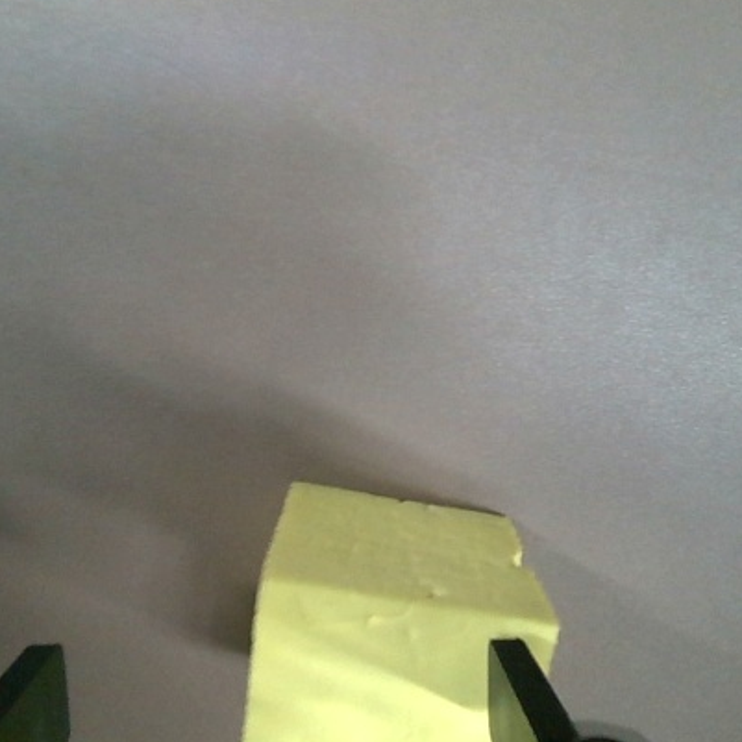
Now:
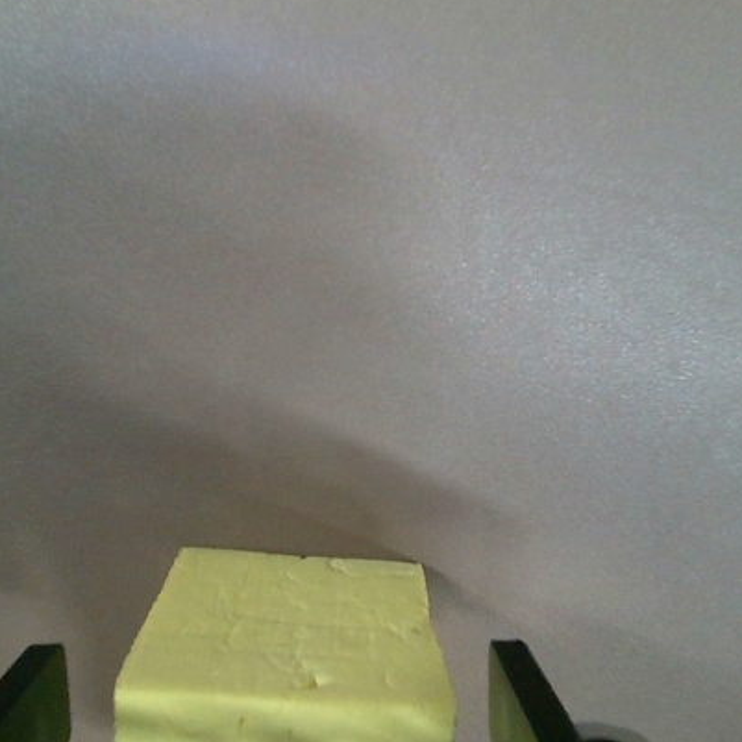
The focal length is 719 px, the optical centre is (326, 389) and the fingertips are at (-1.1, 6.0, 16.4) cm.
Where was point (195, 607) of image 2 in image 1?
[316, 527]
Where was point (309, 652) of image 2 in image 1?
[423, 571]
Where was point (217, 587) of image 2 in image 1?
[332, 515]
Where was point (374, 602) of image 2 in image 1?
[472, 541]
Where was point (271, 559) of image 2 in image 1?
[374, 499]
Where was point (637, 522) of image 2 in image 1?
[702, 483]
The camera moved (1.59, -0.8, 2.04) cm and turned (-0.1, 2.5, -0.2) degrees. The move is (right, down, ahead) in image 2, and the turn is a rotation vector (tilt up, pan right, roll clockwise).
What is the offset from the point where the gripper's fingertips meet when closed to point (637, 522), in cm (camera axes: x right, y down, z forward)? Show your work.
In image 1: (702, 483)
Lens distortion: small
Corrected for the turn = (702, 483) rotated by (0.1, -2.5, 0.2) degrees = (663, 481)
Shift in y = 481 − 522 = -41 px
Pixels from centre = 481 − 389 = 92 px
Depth = (focal length × move down − pixels from centre × move ahead) / shift = (719 × (-0.8) − 92 × 2.04) / (-41) = (-575.2 − 187.68) / (-41) = -762.88 / (-41) = 18.6 cm
Right of the camera = (x − centre x) × depth / focal length = (637 − 326) × 18.6 / 719 = 8.0 cm
Down from the camera = (y − centre y) × depth / focal length = (522 − 389) × 18.6 / 719 = 3.4 cm
From the fingertips = (right, down, depth) − fingertips = (8.0, 3.4, 18.6) − (-1.1, 6.0, 16.4) = (9.1, -2.6, 2.2) cm
Is that point where the fingertips would close? no
